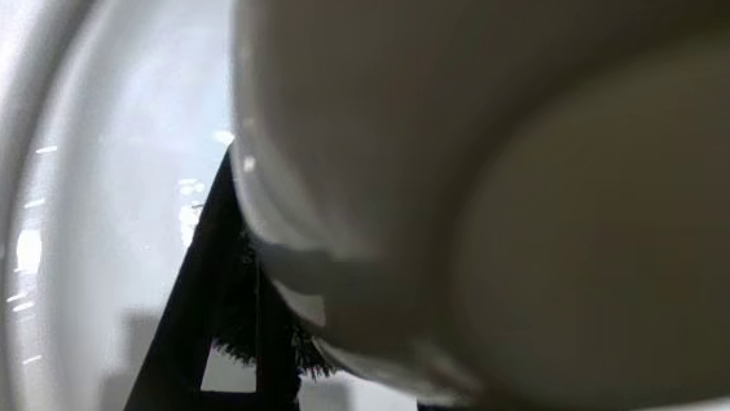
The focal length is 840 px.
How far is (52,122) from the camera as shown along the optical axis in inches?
14.30

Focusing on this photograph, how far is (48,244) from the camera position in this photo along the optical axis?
14.85 inches

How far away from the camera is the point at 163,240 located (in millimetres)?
454

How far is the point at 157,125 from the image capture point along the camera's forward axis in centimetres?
45.1

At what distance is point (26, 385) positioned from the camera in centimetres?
35.7

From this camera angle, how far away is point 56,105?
1.188 ft

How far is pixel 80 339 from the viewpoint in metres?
0.394
